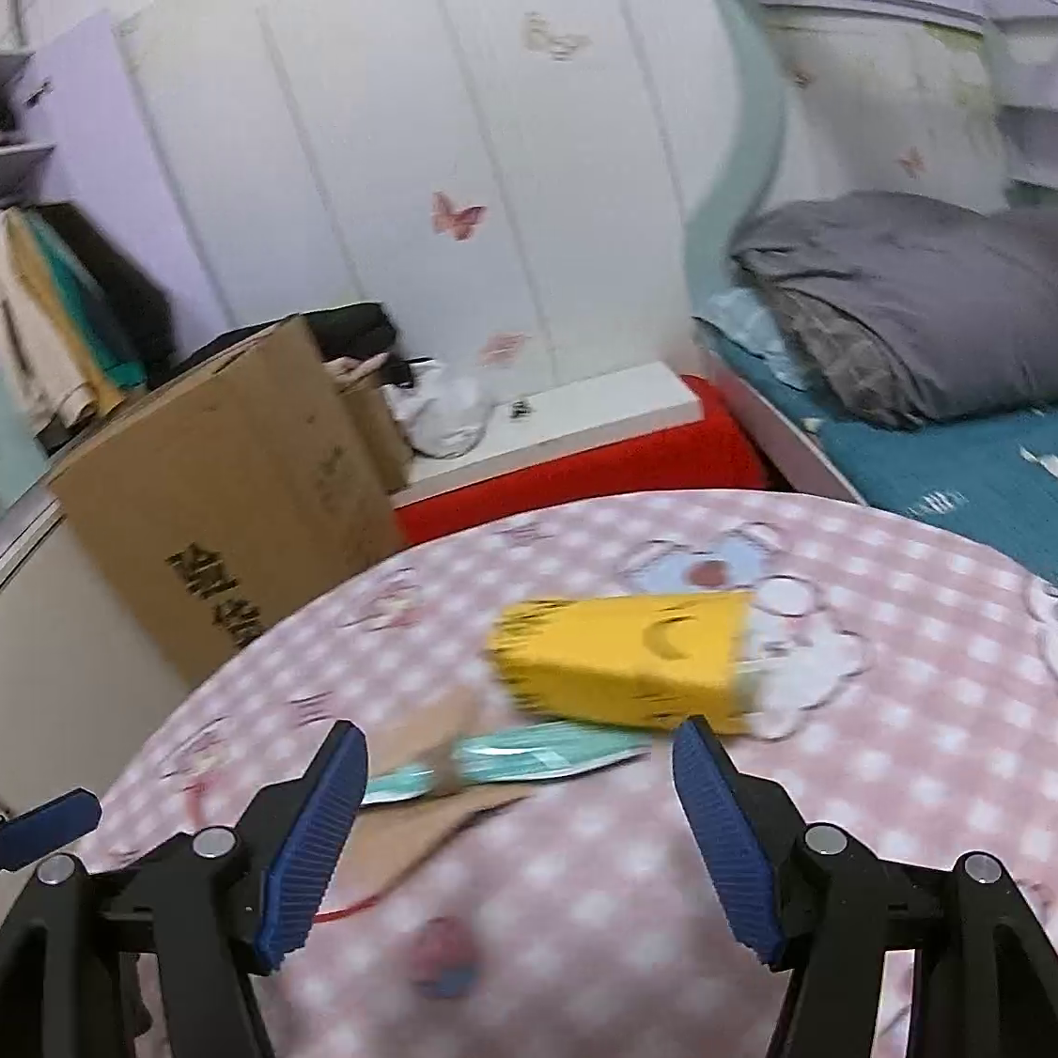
Q: Estimate the yellow carton @ <649, 663>'s real width, not how big it looks in the image.
A: roughly 0.045 m
Q: Please compute the straight-line distance between the yellow carton @ <649, 663> and the grey duvet @ <894, 260>.
A: The distance is about 0.986 m.
Q: Depth of the grey duvet @ <894, 260> from the viewer?
A: Approximately 0.723 m.
